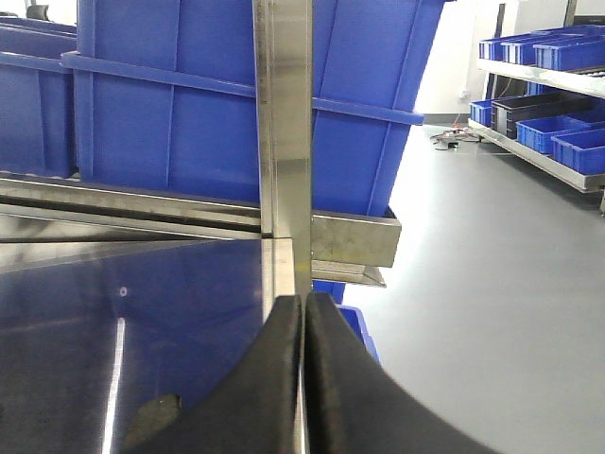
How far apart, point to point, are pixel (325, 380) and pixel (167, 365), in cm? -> 32.6 centimeters
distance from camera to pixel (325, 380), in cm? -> 7.9 centimeters
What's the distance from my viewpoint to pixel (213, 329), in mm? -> 414 millimeters
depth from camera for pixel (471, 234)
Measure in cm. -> 275.5 centimeters
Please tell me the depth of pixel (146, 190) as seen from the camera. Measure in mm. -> 635 millimeters
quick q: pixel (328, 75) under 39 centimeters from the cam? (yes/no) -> No
